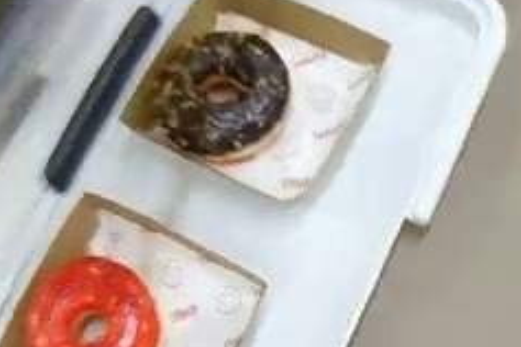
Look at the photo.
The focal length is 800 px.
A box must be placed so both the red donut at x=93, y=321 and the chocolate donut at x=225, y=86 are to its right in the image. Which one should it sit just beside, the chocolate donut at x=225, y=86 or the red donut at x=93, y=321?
The red donut.

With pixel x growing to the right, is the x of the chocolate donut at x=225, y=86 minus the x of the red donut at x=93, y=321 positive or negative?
Positive.

